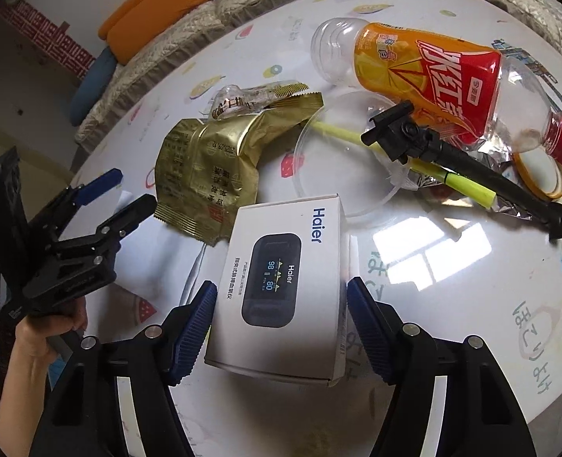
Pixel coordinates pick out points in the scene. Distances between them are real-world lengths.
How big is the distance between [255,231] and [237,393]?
0.125 metres

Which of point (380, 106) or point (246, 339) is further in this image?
point (380, 106)

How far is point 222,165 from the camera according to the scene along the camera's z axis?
0.508 feet

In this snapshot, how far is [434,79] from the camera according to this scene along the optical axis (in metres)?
0.100

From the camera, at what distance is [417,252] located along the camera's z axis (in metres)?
0.130

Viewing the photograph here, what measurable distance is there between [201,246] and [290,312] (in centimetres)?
12.9

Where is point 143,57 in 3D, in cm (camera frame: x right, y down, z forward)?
(-65.1, -80.2, 77.4)

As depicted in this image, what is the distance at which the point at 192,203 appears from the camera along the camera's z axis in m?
0.175

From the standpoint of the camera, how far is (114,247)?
0.435ft

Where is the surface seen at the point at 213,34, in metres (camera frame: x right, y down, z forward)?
(-0.279, -0.787, 0.713)

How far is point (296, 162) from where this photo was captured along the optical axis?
18.7 centimetres

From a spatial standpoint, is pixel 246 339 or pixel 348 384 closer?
pixel 246 339

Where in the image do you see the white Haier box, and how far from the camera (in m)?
(283, 282), 0.105 m

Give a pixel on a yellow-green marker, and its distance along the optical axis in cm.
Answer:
(462, 180), 9.7 cm

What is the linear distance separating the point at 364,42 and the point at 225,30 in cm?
94.1

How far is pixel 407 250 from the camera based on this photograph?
5.26 inches

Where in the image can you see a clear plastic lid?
(341, 164)

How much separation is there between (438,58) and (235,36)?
1.319 feet

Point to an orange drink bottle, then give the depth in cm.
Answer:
(427, 74), 10.2 cm

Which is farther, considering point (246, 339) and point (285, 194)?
point (285, 194)

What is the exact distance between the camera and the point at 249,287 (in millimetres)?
110
